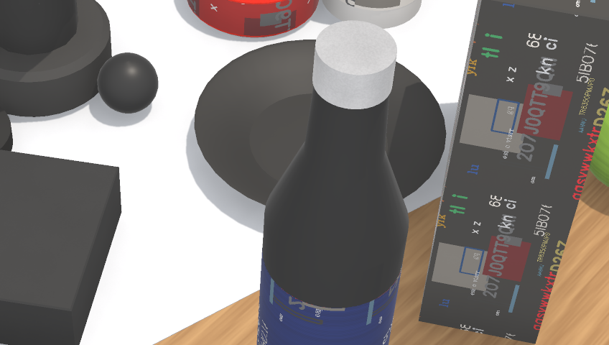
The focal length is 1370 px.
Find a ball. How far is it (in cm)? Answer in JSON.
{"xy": [128, 83], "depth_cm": 77.1}
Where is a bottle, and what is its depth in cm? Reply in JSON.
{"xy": [337, 205], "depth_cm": 53.2}
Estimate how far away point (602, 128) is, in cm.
74.5
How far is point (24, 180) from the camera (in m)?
0.70
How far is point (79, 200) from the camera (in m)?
0.70
